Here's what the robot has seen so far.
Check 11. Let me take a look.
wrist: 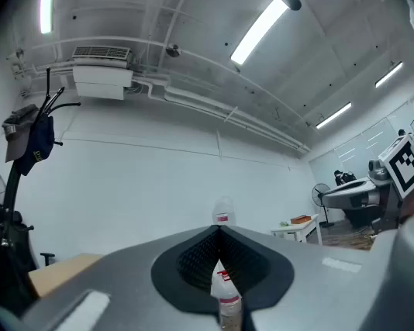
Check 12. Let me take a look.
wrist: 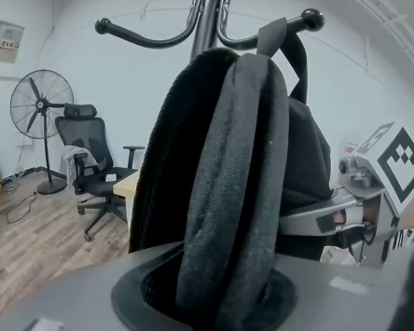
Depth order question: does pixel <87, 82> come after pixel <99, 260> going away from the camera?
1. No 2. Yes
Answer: 2
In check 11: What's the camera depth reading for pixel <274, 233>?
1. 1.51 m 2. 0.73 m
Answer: 1
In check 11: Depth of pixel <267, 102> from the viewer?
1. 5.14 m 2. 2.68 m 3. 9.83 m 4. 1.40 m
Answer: 2
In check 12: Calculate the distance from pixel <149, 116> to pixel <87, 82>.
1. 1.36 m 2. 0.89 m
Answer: 2
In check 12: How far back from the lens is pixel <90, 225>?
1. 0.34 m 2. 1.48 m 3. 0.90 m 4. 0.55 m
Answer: 3
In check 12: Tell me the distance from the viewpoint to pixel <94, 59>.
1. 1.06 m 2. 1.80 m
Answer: 1
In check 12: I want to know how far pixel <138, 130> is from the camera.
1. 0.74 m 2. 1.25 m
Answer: 2
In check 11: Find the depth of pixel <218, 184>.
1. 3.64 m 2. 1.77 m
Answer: 2
